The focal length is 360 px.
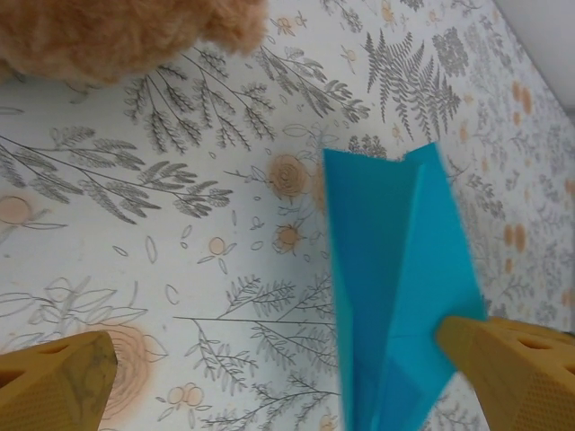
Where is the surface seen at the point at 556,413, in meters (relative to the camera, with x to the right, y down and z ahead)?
(0.050, 0.037, 0.065)

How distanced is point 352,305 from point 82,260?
0.402ft

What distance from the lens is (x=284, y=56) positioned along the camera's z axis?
0.225 meters

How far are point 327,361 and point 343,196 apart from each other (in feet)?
0.408

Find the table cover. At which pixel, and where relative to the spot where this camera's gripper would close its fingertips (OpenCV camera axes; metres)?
(135,224), offset (-0.071, -0.031, 0.071)

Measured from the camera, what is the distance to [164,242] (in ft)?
0.568

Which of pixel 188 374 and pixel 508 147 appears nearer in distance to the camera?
pixel 188 374

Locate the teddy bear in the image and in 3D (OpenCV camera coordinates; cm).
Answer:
(117, 36), at (-4.8, -5.2, 10.2)

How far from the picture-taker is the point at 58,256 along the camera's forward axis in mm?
145

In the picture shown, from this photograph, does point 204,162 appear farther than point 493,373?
Yes

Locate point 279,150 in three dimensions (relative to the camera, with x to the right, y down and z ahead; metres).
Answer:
(-0.002, -0.041, 0.220)

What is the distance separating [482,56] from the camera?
41.4cm

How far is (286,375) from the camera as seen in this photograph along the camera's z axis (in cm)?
21.7

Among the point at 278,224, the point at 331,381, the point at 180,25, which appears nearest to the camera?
the point at 180,25

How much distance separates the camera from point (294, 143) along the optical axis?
22.8 centimetres

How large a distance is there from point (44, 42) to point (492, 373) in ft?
0.485

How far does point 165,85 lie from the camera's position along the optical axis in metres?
0.176

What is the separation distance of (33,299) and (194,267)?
0.069 metres

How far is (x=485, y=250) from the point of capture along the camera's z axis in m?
0.400
